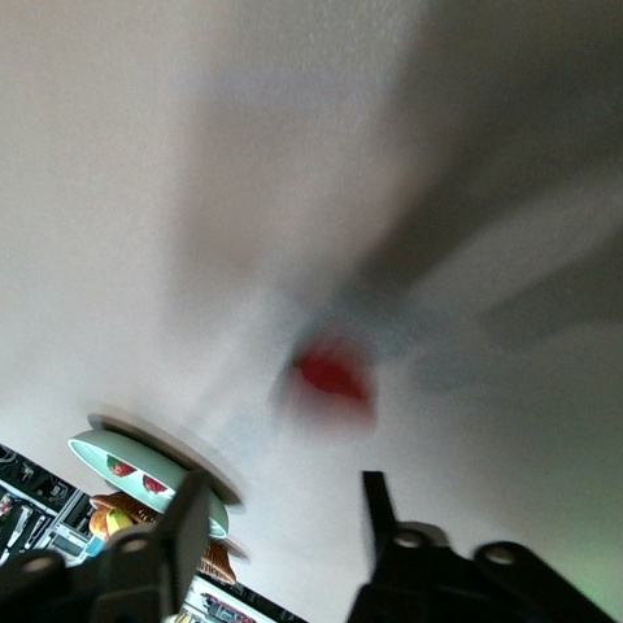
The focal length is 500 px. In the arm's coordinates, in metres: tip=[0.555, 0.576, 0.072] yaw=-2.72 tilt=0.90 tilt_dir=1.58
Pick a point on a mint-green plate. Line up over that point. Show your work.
Mint-green plate: pixel (94, 447)
Spot straight below the gripper: (362, 346)
Error right in the image: about -0.245 m
Error up in the image: about -0.293 m
Image right, in the arm's axes = (cos(yaw), sin(yaw)) = (cos(-2.72), sin(-2.72)) = (-0.912, -0.409)
Image up, in the arm's axes = (-sin(yaw), cos(yaw)) = (0.409, -0.912)
Move = error right * image right + error up * image up = -0.245 * (-0.912, -0.409) + (-0.293) * (0.409, -0.912) = (0.104, 0.367) m
Target = tip + move = (0.555, 0.576) + (0.104, 0.367) = (0.659, 0.943) m
Distance to move = sqrt(0.104^2 + 0.367^2) = 0.381 m
Already lined up (within 0.02 m)? 0.381 >= 0.02, so no
